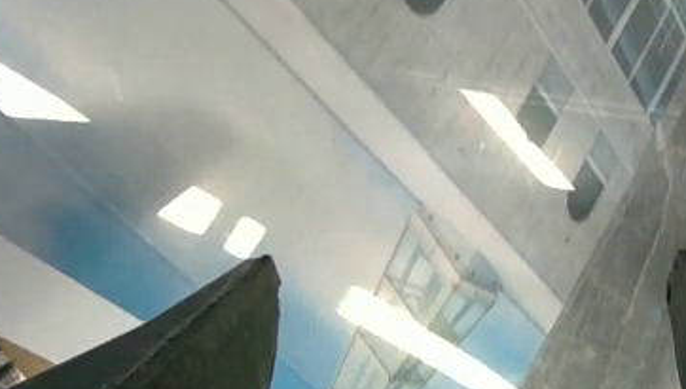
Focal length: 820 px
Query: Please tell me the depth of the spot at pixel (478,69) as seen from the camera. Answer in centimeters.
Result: 22.2 centimeters.
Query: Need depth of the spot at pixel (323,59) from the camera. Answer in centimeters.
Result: 19.1 centimeters.
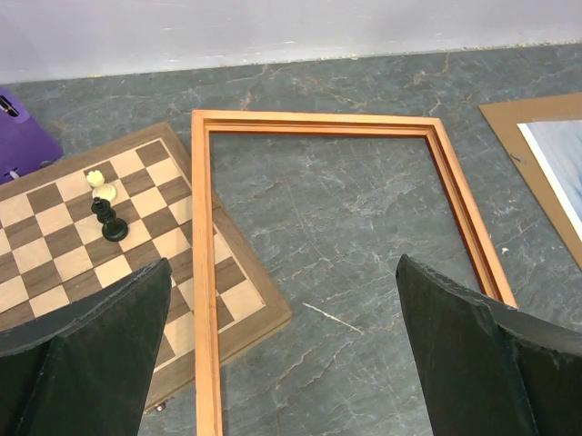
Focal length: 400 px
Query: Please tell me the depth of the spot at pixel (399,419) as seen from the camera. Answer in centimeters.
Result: 36.9 centimeters.
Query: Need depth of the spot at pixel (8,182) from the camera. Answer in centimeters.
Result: 42.1 centimeters.
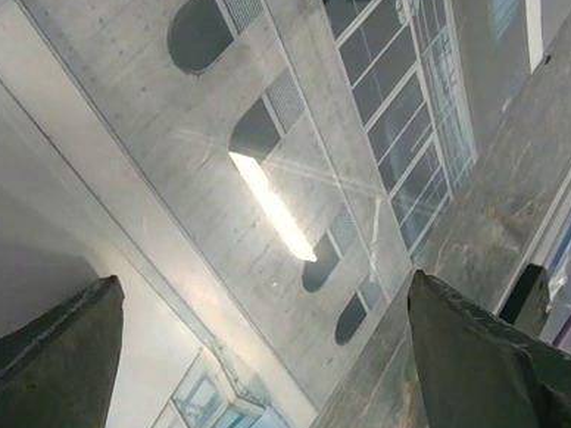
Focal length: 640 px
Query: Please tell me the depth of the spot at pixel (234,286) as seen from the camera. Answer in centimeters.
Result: 18.7 centimeters.
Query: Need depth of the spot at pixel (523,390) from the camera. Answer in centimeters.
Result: 8.6 centimeters.
